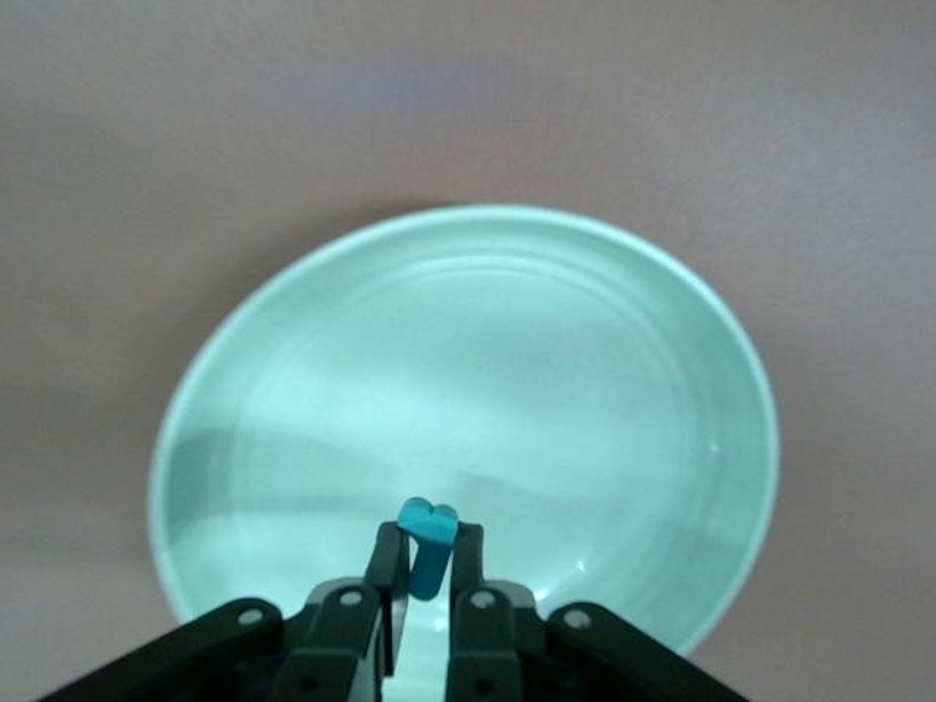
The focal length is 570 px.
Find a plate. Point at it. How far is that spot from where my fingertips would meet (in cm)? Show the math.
Where the fingertips would meet: pixel (434, 559), depth ≈ 16.4 cm
Plate: pixel (521, 366), depth ≈ 18.6 cm
Forward = object depth - fingertip depth = 18.6 - 16.4 = 2.2 cm
Right of the fingertips ≈ 2.7 cm
Down from the fingertips ≈ -5.5 cm
Total distance = sqrt(forward^2 + right^2 + down^2) = sqrt(2.2^2 + 2.7^2 + (-5.5)^2) = 6.5 cm
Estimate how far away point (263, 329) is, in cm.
15.8
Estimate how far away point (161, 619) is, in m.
0.21
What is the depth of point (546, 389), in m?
0.19
